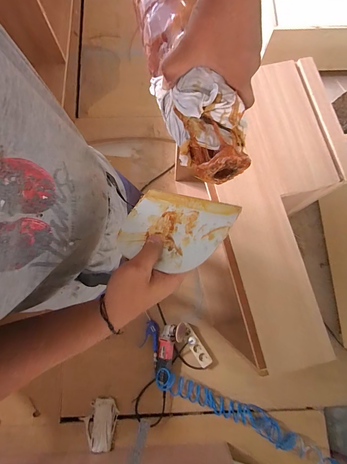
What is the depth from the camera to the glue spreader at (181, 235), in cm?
33.7
